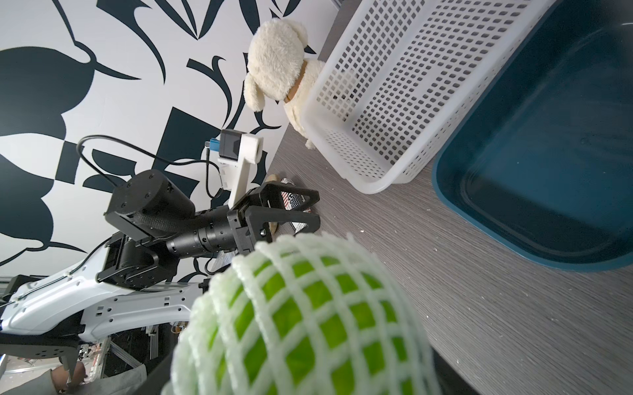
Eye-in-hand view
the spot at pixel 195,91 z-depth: 58.9 centimetres.
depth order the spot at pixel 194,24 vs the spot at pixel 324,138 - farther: The spot at pixel 194,24.
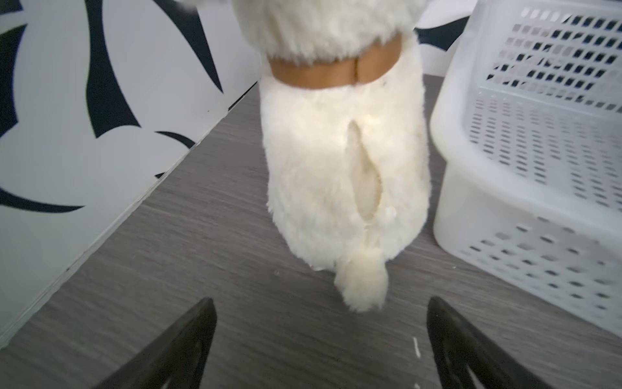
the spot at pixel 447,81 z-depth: 13.0 centimetres.
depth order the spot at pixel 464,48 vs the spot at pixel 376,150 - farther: The spot at pixel 464,48.
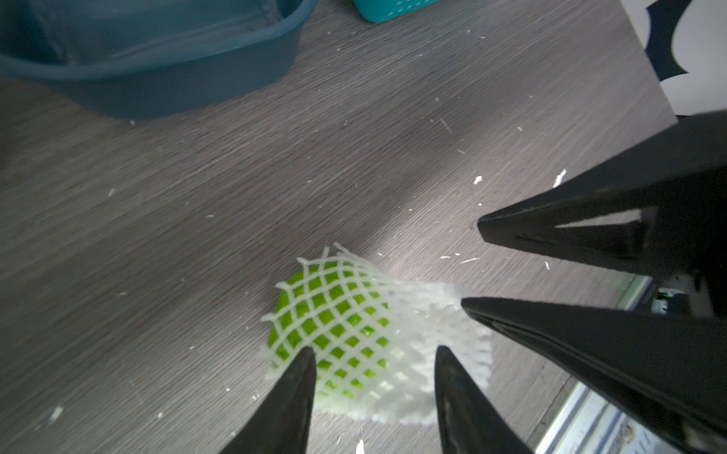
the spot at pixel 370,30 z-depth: 22.0 centimetres.
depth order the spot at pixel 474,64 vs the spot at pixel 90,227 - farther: The spot at pixel 474,64.
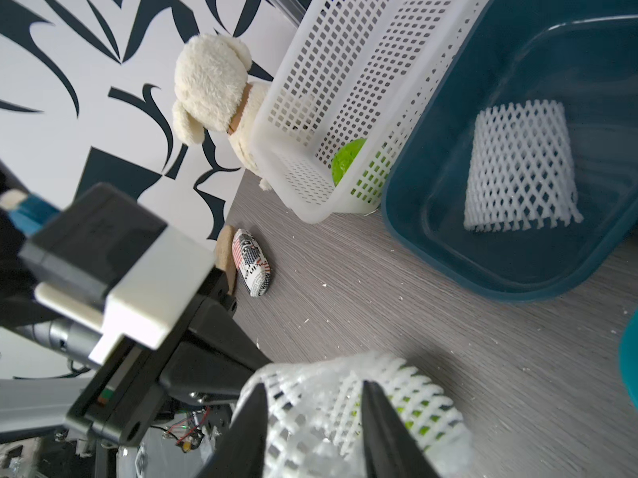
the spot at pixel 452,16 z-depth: 20.2 centimetres.
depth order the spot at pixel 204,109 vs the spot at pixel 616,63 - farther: The spot at pixel 204,109.
